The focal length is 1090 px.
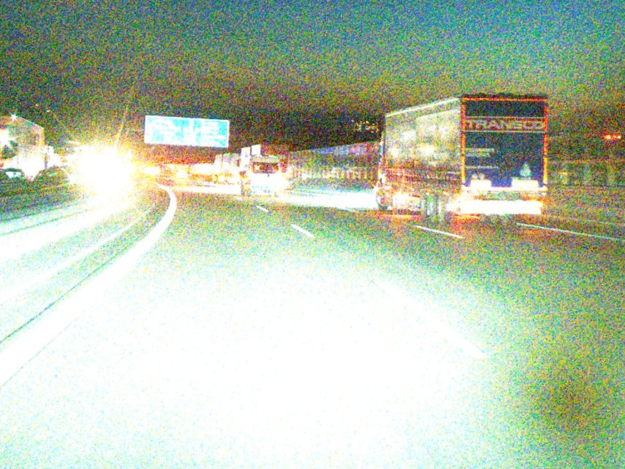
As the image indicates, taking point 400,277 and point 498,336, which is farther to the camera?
point 400,277

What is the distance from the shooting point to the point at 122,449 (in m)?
6.18

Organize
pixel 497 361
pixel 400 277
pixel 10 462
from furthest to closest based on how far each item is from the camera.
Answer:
pixel 400 277, pixel 497 361, pixel 10 462

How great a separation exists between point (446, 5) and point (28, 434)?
25679 millimetres

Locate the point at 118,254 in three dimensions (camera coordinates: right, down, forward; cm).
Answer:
(-368, 35, 2069)

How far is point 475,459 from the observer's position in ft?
19.7

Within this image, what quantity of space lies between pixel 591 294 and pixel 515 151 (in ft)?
54.6

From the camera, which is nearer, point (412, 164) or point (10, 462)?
point (10, 462)

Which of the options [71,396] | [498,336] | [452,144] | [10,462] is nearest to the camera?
[10,462]

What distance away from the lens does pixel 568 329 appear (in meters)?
11.1

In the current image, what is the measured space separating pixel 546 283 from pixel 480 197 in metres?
16.1

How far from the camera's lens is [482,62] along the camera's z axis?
30.6 meters

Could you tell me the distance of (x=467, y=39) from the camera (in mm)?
30457

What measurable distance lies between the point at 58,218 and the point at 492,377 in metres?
13.2

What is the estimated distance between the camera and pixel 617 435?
6546mm

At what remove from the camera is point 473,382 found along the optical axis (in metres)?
8.23

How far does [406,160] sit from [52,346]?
31635 mm

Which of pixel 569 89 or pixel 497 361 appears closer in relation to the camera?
pixel 497 361

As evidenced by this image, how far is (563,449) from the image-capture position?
6266 millimetres

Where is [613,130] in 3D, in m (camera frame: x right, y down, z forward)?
(11.21, -3.67, 40.74)

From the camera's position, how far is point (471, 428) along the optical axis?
22.0 feet

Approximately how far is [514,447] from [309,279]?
991cm

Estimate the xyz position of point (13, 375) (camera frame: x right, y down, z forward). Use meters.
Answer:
(-2.26, 1.01, 8.29)
